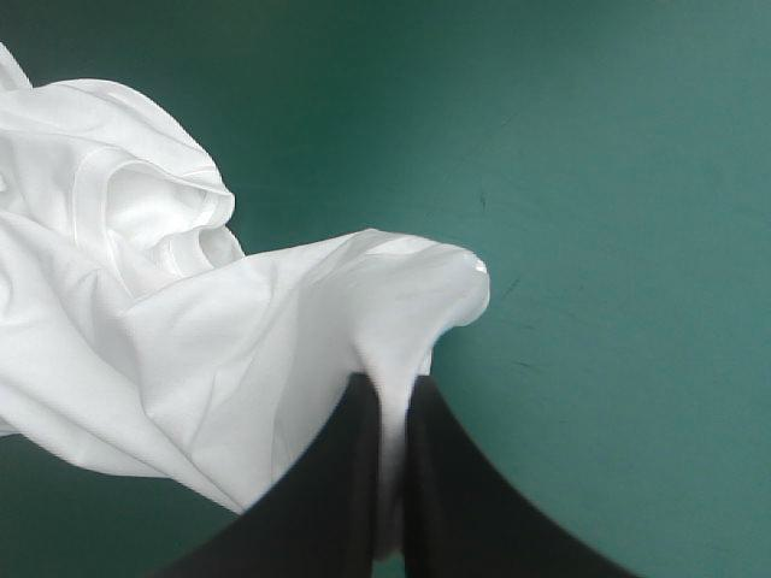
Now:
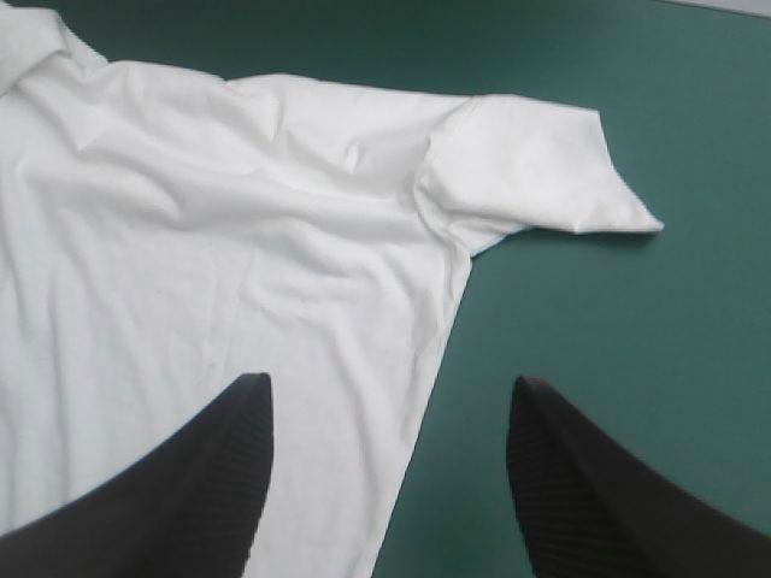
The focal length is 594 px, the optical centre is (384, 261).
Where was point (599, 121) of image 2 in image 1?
out of view
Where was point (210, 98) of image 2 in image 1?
out of view
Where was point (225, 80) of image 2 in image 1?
out of view
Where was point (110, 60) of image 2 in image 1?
out of view
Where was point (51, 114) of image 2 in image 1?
out of view
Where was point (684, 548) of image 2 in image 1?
on the gripper
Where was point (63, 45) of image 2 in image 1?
out of view
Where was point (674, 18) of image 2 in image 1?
out of view
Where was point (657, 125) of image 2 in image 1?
out of view
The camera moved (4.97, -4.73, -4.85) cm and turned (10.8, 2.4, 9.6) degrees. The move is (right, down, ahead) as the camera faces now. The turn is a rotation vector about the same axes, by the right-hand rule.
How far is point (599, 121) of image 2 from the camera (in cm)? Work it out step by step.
In image 1: out of view, so can't triangulate
Depth by eye ≈ 46.4 cm
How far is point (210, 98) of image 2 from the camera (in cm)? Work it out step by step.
In image 1: out of view, so can't triangulate
Depth by eye ≈ 49.6 cm
